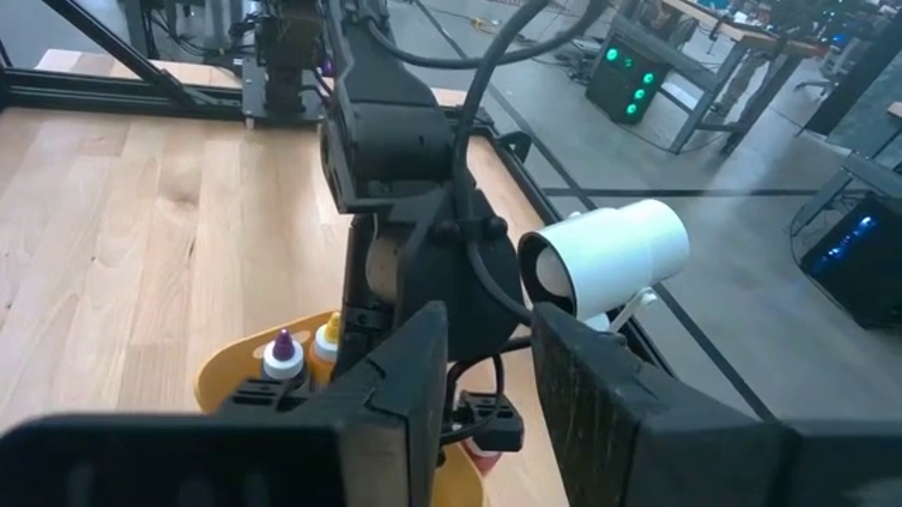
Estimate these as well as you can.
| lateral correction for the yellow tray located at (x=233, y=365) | Left. |
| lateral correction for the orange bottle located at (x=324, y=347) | Left. |
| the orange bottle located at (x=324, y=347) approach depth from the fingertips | 20cm. |
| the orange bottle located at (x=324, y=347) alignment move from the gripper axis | 11cm left and 13cm down. |
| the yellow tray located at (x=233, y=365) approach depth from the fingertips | 20cm. |
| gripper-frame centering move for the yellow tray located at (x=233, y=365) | 17cm left and 15cm down. |
